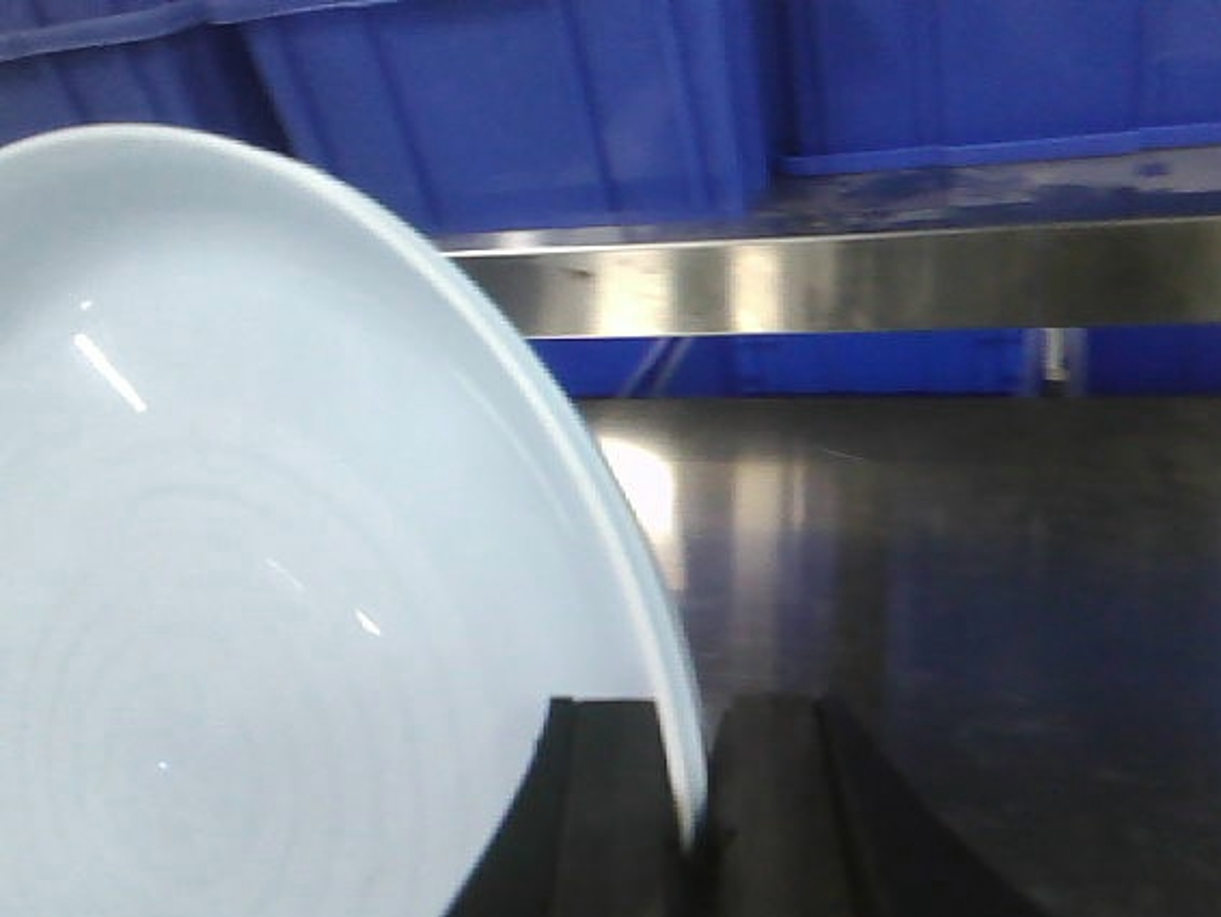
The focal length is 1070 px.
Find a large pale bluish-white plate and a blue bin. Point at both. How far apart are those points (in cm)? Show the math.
Large pale bluish-white plate: pixel (318, 540), depth ≈ 15.2 cm
Blue bin: pixel (477, 113), depth ≈ 71.8 cm
Gap in the image plane ≈ 27.1 cm
Depth gap = 71.8 - 15.2 = 56.6 cm
Distance = sqrt(gap in the image plane^2 + depth gap^2) = sqrt(27.1^2 + 56.6^2) = 62.8 cm
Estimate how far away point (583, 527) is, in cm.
12.6
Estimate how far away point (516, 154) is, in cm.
72.5
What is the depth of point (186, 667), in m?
0.16
